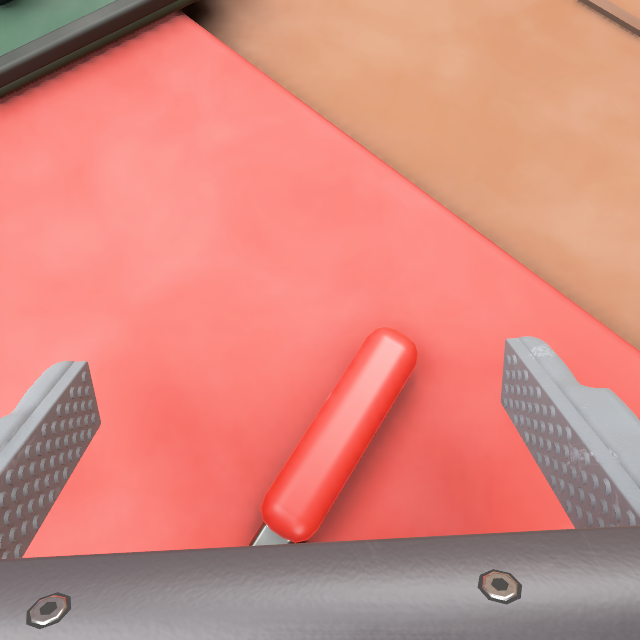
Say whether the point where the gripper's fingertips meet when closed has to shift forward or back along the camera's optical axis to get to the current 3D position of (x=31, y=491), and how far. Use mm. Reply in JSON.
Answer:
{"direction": "back", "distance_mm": 39}

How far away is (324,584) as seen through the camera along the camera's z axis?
2.68 inches

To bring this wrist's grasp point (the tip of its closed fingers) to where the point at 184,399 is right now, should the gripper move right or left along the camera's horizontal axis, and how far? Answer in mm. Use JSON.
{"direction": "left", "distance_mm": 39}

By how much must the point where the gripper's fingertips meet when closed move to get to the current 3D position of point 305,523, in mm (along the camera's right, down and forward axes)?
(2, 40, 3)

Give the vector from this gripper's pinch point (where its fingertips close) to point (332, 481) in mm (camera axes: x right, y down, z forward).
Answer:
(9, 29, 7)

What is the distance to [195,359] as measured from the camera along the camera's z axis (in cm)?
20.1

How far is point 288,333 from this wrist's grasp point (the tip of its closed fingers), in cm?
4.3

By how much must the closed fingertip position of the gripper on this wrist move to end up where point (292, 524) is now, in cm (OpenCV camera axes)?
(-0.2, 4.0, 0.3)

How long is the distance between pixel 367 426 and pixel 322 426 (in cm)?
1.3

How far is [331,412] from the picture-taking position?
0.18 m

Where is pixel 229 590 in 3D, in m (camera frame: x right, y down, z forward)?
(-0.010, 0.031, 0.068)

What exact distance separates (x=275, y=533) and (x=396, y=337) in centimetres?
6.8

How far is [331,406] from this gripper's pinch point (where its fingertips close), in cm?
2.0

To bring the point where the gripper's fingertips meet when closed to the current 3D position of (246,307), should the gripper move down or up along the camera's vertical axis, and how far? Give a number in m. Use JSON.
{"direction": "up", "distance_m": 0.021}

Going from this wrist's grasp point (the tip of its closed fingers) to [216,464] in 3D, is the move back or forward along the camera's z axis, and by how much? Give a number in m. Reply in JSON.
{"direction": "forward", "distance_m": 0.025}

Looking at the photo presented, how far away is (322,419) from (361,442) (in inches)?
0.52

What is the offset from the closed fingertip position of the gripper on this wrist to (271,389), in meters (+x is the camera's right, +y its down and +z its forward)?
(-0.010, 0.006, 0.034)

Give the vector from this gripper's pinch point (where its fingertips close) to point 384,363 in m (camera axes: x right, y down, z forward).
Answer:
(0.025, -0.004, 0.019)

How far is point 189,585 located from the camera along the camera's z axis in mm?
69

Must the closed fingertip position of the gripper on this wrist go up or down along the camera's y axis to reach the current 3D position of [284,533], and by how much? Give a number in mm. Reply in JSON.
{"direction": "down", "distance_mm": 43}
